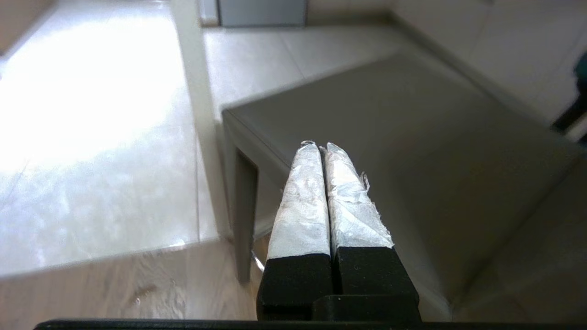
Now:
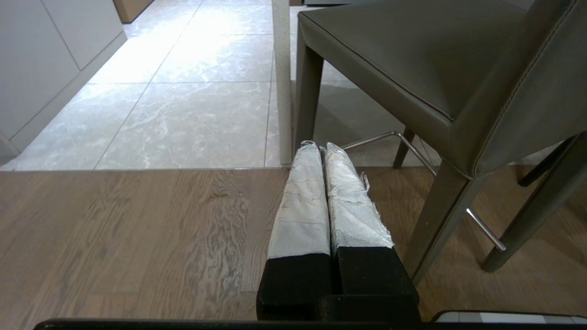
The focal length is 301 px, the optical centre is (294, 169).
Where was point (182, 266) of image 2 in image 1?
out of view
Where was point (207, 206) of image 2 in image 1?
[131, 308]
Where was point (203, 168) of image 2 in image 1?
[121, 253]
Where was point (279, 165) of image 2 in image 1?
[216, 234]
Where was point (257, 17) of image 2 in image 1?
[169, 44]
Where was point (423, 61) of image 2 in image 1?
[391, 189]
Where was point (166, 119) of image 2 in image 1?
[65, 190]
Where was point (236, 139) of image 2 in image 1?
[160, 206]
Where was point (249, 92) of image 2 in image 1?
[170, 140]
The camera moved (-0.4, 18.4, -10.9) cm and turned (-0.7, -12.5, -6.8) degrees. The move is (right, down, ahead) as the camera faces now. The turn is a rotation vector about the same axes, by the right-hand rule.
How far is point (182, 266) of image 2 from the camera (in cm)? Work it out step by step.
Same point in image 1: out of view, so can't triangulate
Estimated depth: about 80.3 cm
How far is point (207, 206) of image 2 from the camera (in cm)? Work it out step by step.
Same point in image 1: (131, 308)
Lens distortion: small
Without the rotation = (131, 308) rotated by (0.7, 12.5, 6.8) degrees = (195, 277)
Disparity in y = 277 - 206 = 71 px
Pixels from centre = 277 - 169 = 108 px
Depth = (focal length * move down - pixels from centre * move ahead) / disparity = (301 * 18.4 - 108 * (-10.9)) / 71 = (5538.4 - (-1177.2)) / 71 = 6715.6 / 71 = 94.6 cm
